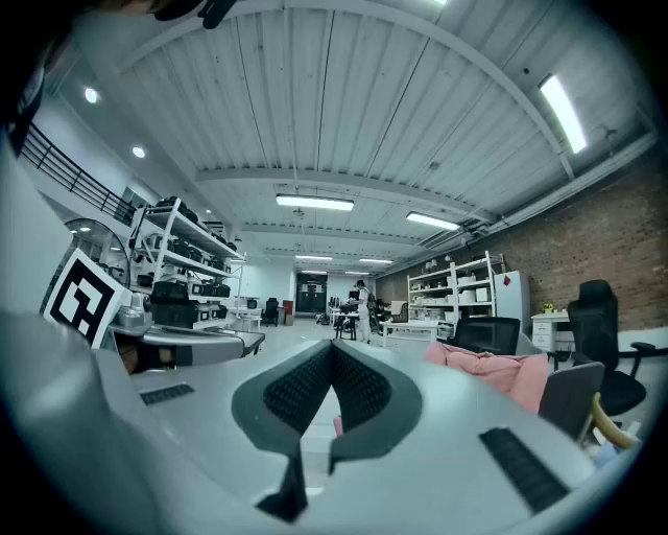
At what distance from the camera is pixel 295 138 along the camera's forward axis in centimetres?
154.5

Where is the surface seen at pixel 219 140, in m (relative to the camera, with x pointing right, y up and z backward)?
(-1.441, 1.548, -1.400)

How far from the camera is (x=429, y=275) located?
3.989 m

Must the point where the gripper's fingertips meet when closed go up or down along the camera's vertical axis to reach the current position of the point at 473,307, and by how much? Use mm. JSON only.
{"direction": "down", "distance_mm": 946}

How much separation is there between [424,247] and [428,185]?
2.381 meters

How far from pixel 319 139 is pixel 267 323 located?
6.036m

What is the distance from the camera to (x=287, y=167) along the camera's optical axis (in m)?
1.983

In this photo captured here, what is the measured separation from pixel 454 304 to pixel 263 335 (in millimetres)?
3822

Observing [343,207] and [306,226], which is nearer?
[343,207]

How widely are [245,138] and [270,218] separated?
211.7 cm

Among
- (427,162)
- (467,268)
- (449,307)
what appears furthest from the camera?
(449,307)

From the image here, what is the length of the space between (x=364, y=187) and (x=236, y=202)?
2.495m

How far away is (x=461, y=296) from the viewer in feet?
9.466

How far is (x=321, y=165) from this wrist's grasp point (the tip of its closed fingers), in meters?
2.343

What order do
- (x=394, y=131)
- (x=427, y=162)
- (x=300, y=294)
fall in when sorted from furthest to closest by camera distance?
(x=300, y=294) > (x=427, y=162) > (x=394, y=131)

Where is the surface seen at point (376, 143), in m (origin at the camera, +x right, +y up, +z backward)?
(0.491, 1.434, -1.577)

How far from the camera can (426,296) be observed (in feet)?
14.630

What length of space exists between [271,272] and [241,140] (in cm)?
518.7

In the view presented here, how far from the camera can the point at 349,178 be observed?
2.074m

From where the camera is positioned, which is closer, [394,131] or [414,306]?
[394,131]

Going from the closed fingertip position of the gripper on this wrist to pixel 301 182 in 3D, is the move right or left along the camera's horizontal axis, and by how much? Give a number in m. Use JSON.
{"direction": "left", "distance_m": 0.461}

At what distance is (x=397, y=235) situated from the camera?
4.120 m

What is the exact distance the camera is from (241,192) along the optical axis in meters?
2.469

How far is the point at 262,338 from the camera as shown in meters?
1.598

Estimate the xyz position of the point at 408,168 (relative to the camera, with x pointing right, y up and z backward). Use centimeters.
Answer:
(102.9, 133.6, -189.2)

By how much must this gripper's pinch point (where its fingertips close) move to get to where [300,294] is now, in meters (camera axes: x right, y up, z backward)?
(-1.448, -1.193, -6.318)

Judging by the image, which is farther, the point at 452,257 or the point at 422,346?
the point at 452,257
